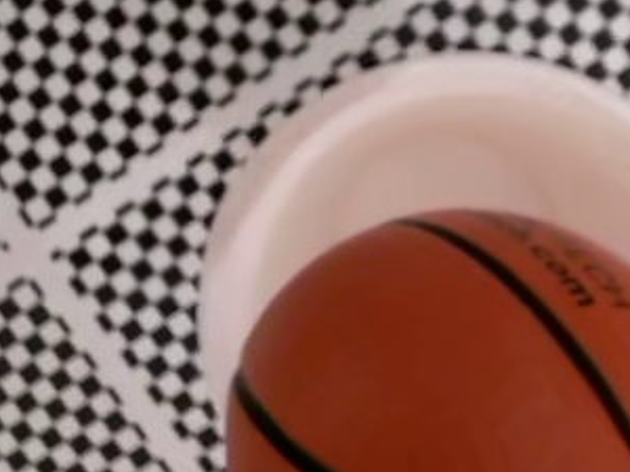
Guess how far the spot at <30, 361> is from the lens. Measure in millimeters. Approximately 239mm
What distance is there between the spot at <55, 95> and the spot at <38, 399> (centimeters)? Approximately 9.4cm
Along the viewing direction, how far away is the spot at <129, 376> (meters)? Approximately 0.237m
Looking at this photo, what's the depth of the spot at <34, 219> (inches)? Approximately 9.0in
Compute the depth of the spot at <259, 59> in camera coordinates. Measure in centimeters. Approximately 21.0cm
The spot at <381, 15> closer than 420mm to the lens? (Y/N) Y
